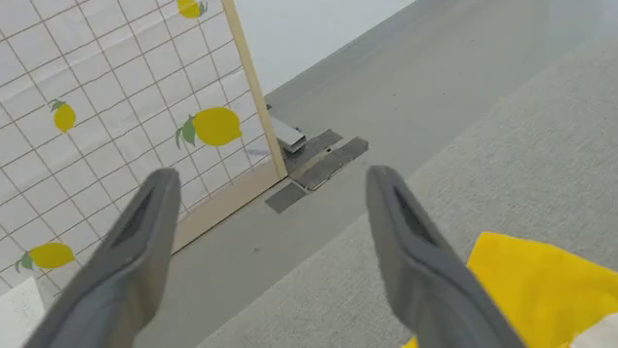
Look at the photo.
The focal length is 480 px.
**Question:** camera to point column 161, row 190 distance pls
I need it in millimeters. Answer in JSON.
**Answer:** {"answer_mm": 96}

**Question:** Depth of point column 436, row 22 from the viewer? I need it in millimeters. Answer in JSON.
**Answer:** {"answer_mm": 1310}

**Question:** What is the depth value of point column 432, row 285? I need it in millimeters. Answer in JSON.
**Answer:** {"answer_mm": 80}

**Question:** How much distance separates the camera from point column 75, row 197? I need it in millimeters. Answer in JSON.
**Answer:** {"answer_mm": 702}

